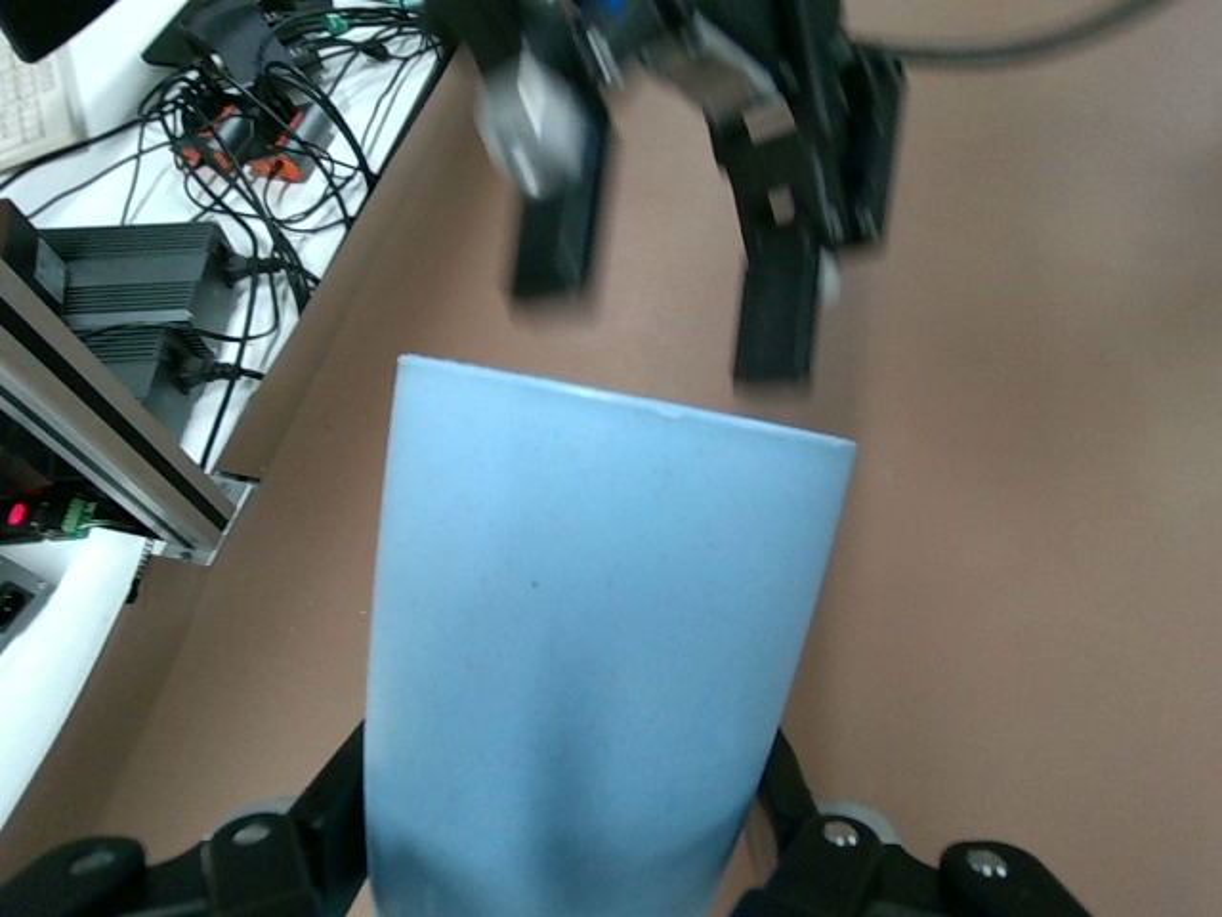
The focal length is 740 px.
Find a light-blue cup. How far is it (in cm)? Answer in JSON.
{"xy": [600, 558], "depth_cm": 9.2}
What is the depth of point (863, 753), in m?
0.457
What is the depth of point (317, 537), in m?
0.537
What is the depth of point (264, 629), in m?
0.503
